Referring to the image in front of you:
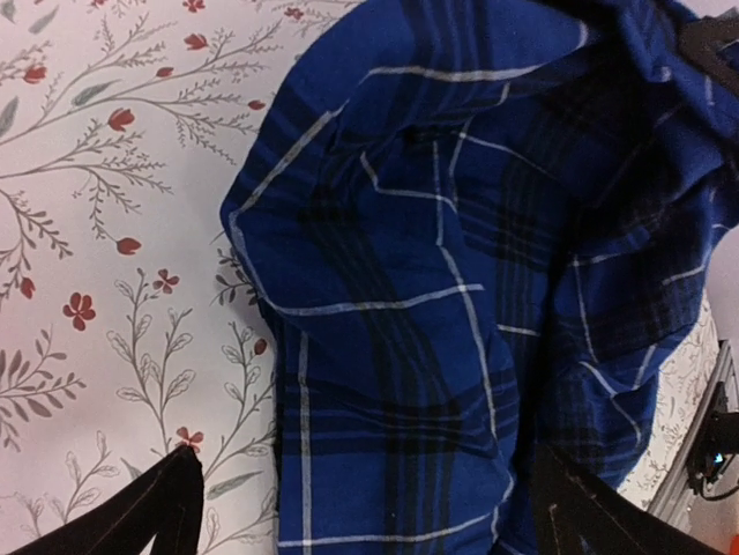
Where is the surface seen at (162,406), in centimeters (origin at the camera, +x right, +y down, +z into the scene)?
(-9.3, 6.1, 15.7)

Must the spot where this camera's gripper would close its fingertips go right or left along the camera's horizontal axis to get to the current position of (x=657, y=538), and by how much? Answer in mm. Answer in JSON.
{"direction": "right", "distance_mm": 52}

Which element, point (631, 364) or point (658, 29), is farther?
point (631, 364)

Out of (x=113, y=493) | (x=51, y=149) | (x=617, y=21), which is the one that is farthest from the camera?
(x=51, y=149)

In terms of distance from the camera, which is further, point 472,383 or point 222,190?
point 222,190

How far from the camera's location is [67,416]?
135 millimetres

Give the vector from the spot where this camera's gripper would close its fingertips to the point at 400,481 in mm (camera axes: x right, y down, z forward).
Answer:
(15, 43, 67)

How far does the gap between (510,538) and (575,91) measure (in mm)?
262

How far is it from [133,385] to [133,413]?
0.042ft

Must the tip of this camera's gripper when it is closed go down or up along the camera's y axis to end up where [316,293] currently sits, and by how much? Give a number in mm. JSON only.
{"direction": "up", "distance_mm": 45}

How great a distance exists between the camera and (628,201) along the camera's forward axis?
0.676ft

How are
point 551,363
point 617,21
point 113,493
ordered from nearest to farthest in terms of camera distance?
point 617,21 < point 113,493 < point 551,363

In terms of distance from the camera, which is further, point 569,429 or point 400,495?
point 569,429

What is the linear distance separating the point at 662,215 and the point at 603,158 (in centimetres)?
5.3

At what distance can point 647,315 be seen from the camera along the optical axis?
0.205 m

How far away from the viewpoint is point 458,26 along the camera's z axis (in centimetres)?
11.4

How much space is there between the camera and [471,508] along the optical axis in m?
0.166

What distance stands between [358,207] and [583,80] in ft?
0.497

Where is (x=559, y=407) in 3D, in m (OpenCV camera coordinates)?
(0.115, 0.080, 0.205)

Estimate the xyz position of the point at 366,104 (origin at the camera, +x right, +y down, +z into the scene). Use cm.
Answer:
(0.0, -5.8, 12.8)

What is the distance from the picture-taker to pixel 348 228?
171mm

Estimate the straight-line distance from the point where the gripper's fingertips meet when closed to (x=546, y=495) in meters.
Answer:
0.047

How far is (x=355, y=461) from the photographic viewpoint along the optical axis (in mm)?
162

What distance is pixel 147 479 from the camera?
7.1cm

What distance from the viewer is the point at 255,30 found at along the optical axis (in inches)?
8.96

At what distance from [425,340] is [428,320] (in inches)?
0.44

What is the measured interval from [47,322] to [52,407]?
4.0 cm
